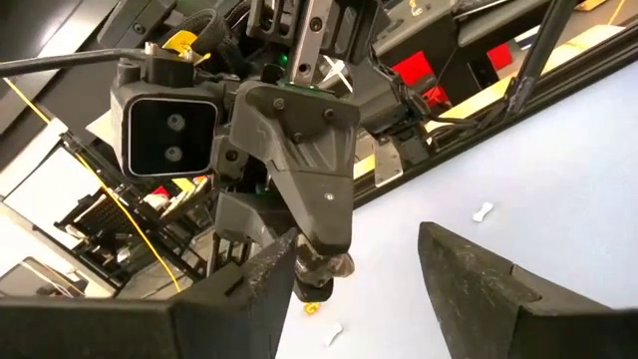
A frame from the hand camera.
[request] How much distance separates the camera from the trinket at <335, 264>? [centimeters] Tell me briefly.
[reply] Depth: 11.0 cm.
[request] please estimate depth for the point at <431, 32>
[centimeters] Answer in a sentence.
[reply] The camera is 74.2 cm from the point at <431, 32>.
[request] How much farther off is the point at <45, 216> than the point at <478, 138>? [centimeters] Answer in a sentence.
[reply] Depth difference is 323.0 cm.
[request] What is the true 3D distance from the point at <478, 138> to the trinket at <335, 264>? [centimeters] Tell me briefly.
[reply] Looks like 43.5 cm.
[request] Please verify whether the lens is less than 50 cm from the point at <620, 191>. Yes or no?
[reply] Yes
[request] Which of the point at <457, 24> and the point at <294, 190> is the camera farther from? Answer in a sentence.
[reply] The point at <457, 24> is further.
[request] Range to the point at <62, 168>? [centimeters] Tell me briefly.
[reply] Close to 343.3 cm.
